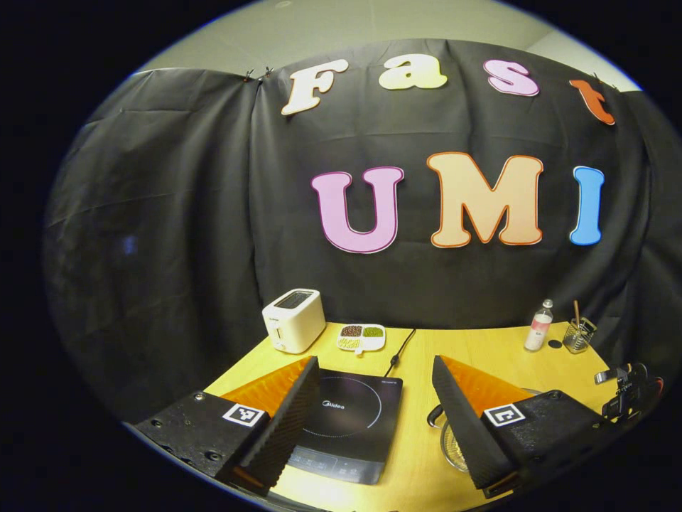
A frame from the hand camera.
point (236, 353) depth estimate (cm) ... 77
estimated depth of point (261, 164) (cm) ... 75
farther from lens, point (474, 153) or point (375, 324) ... point (375, 324)
